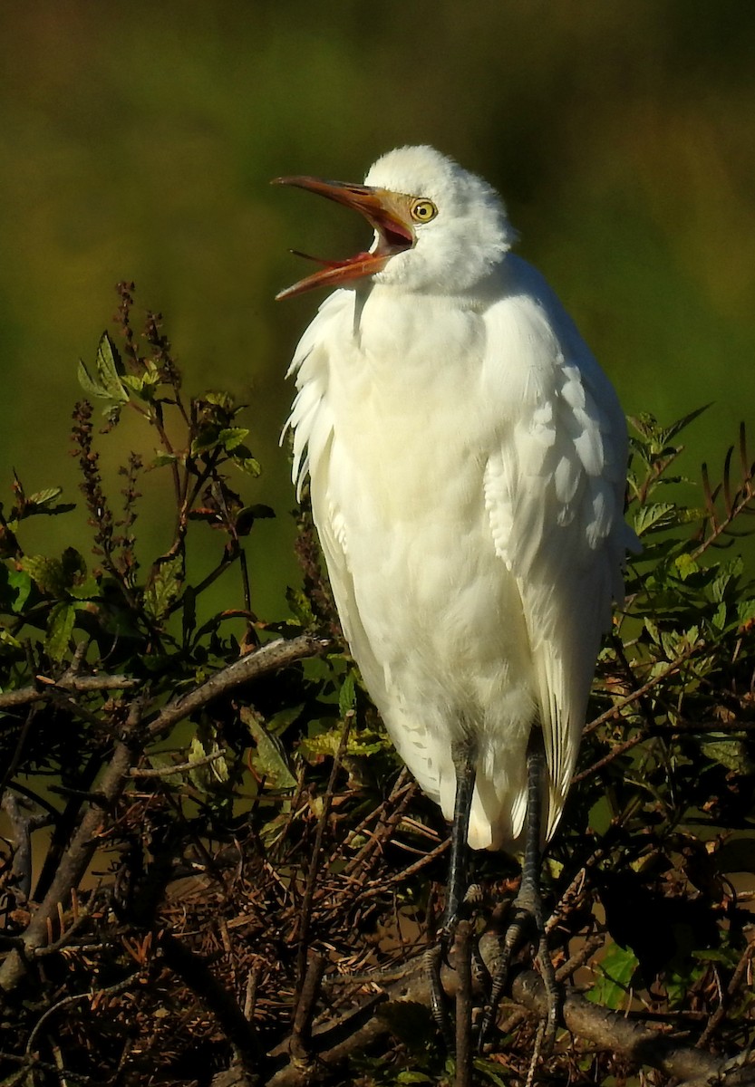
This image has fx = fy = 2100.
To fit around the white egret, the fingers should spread 0.16 m.
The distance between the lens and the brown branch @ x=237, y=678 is 0.85 m.
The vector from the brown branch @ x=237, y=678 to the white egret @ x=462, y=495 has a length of 0.22 m.
